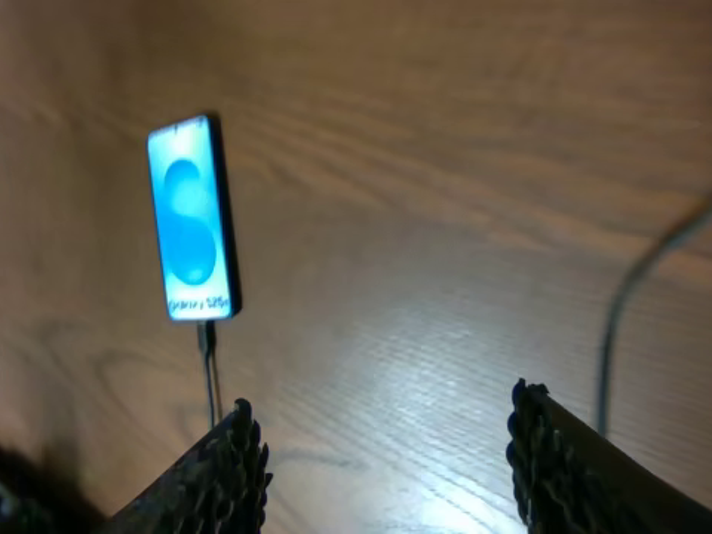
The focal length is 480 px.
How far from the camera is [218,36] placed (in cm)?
36.9

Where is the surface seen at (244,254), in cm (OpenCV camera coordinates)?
(-8.6, -1.0, 37.4)

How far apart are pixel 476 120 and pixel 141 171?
289mm

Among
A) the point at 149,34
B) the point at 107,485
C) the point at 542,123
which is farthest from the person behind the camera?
the point at 107,485

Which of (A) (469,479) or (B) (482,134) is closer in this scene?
(B) (482,134)

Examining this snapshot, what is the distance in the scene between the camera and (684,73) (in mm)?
236

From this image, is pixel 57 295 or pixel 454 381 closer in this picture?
pixel 454 381

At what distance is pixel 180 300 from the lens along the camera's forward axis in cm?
39.7

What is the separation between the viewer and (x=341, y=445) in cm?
34.7

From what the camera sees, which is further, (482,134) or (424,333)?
(424,333)

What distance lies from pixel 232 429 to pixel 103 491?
498mm

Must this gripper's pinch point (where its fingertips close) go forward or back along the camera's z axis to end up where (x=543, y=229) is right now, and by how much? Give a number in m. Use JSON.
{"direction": "forward", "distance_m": 0.178}

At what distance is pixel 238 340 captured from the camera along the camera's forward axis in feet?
1.261

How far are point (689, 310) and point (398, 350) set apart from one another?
0.167 meters

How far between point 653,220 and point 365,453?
234 millimetres

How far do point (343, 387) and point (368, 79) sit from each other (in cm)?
21.2

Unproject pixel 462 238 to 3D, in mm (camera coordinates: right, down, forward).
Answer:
(66, -18, 295)

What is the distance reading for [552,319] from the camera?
0.274 m

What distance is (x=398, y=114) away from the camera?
12.11 inches

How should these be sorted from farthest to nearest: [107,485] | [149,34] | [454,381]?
[107,485] > [149,34] > [454,381]

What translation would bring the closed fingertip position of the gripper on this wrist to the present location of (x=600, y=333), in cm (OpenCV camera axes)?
(13.3, 0.2, 16.8)

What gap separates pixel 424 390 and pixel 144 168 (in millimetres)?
298

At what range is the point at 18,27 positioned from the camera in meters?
0.483

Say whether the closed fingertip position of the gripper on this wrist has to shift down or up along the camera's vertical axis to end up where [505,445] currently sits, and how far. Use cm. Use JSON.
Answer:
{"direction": "down", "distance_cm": 7.6}

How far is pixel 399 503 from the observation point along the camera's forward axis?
0.330 m

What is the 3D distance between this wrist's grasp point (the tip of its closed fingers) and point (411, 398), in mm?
233

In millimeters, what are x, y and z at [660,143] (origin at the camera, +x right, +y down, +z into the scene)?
(158, -64, 243)
